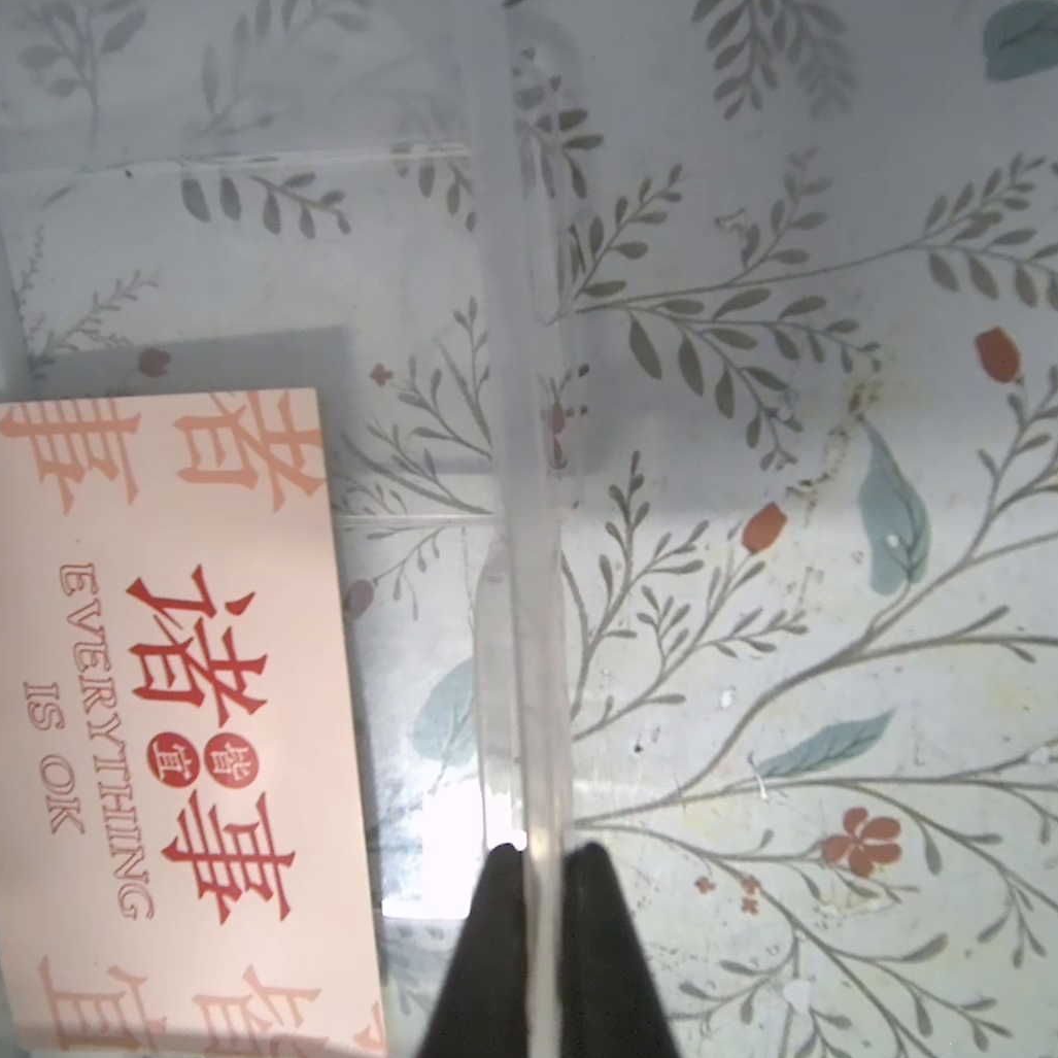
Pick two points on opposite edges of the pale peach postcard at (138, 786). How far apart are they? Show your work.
Physical size ≈ 15.4 cm
Edge pixels: (98, 399), (167, 1054)
Size in pixels = √((167 − 98)² + (1054 − 399)²) = 659 px
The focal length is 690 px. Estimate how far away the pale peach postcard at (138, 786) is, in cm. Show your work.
Depth = focal length × physical size ÷ size in pixels = 690 × 15.4 ÷ 659 = 16.1 cm
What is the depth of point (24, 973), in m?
0.174
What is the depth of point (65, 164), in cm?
13.6
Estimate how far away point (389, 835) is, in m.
0.159
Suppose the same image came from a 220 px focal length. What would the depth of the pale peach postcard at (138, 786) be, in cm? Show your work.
Depth = focal length × physical size ÷ size in pixels = 220 × 15.4 ÷ 659 = 5.1 cm
